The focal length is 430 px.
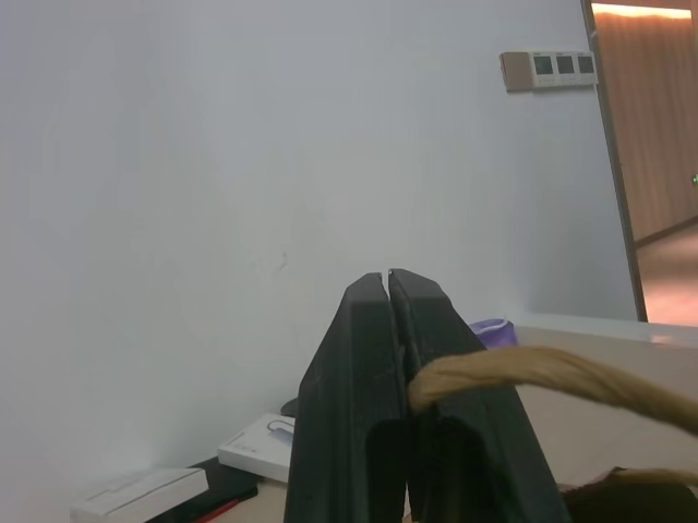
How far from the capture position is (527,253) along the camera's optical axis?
92.7 centimetres

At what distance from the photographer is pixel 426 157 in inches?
32.26

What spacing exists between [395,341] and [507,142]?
0.944 meters

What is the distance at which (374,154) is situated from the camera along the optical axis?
0.773 metres

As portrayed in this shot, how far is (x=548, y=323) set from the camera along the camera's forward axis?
832 millimetres

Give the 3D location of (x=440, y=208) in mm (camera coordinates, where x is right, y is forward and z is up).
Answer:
(176, 828, 105)

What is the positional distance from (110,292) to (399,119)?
563 mm

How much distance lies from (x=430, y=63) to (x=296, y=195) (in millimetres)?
393

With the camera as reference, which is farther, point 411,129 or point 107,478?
point 411,129

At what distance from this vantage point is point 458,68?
2.815 feet

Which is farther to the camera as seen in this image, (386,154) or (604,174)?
(604,174)

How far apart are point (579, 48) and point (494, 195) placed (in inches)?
19.08

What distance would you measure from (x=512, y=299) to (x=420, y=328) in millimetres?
898

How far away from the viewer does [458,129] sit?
854 millimetres

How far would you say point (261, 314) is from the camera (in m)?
0.656

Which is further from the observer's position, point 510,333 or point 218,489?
point 510,333

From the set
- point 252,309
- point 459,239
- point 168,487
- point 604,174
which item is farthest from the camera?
point 604,174

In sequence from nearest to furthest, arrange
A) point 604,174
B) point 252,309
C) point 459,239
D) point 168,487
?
1. point 168,487
2. point 252,309
3. point 459,239
4. point 604,174

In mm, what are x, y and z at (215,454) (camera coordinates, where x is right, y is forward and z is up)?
(-191, 611, -276)

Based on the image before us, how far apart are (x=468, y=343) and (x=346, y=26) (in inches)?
32.31

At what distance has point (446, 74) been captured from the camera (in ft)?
2.775

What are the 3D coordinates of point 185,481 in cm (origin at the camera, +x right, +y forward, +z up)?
(-17.7, 46.2, -23.8)

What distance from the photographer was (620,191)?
1109 millimetres
